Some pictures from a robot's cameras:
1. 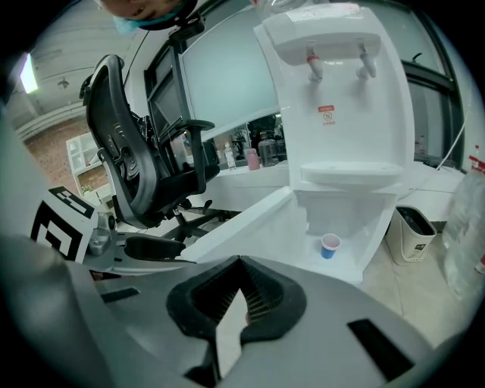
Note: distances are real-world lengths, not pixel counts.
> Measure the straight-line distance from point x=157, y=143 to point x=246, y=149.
approximately 148.6 centimeters
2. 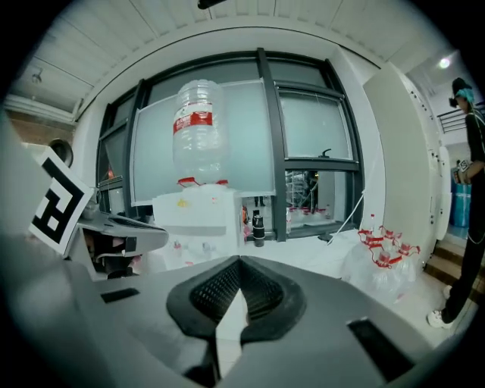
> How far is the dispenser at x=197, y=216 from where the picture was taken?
approximately 32.0 centimeters
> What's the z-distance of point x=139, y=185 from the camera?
approximately 103.0 centimeters
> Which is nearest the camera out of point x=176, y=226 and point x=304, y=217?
point x=176, y=226
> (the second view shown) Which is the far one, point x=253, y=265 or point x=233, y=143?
point x=233, y=143
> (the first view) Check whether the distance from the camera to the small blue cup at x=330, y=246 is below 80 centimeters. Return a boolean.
true
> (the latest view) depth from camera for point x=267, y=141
approximately 93.2 centimeters
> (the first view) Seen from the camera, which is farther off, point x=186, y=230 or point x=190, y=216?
point x=190, y=216
